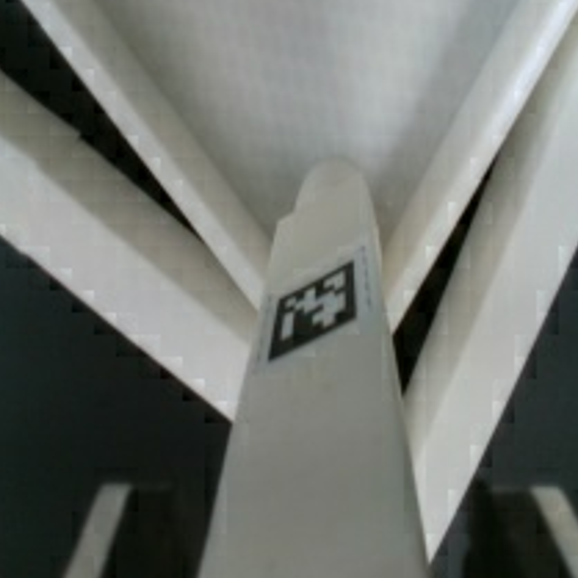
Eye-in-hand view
camera range to the surface at [258, 460]	8 cm
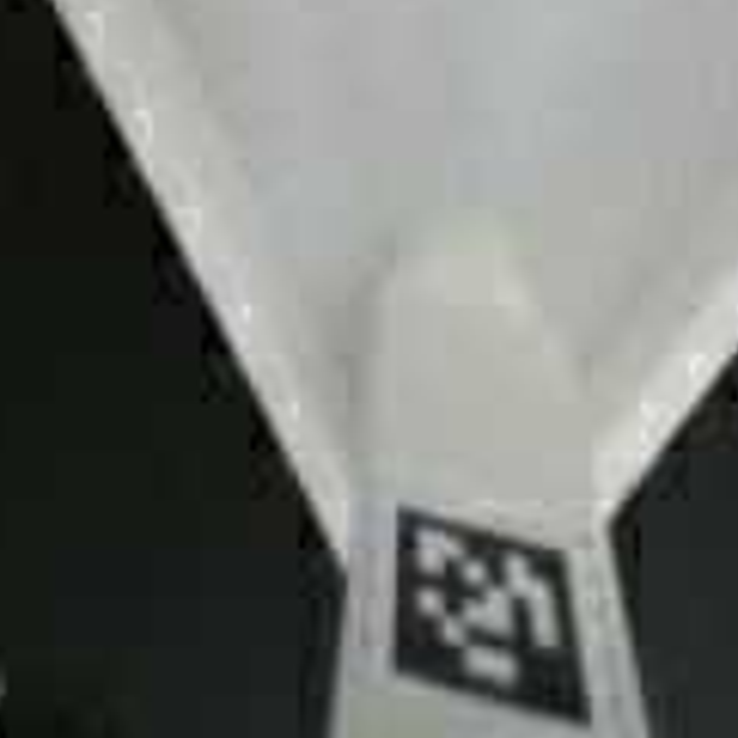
camera range to the surface at [692, 612]	20 cm
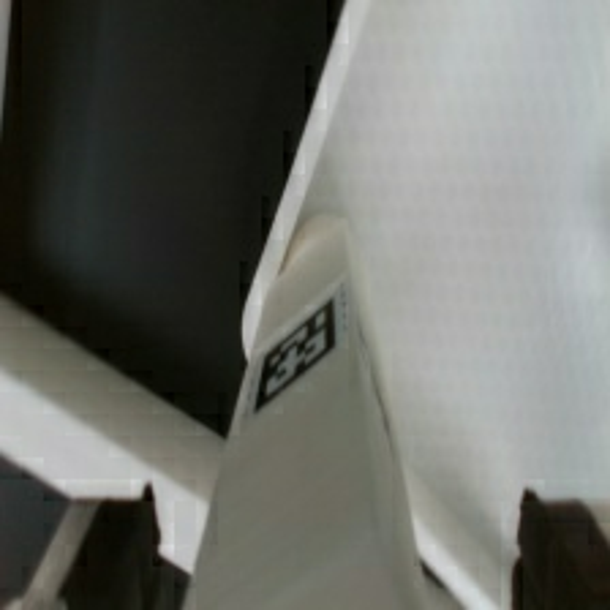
camera range to the surface at [592, 83]	16 cm
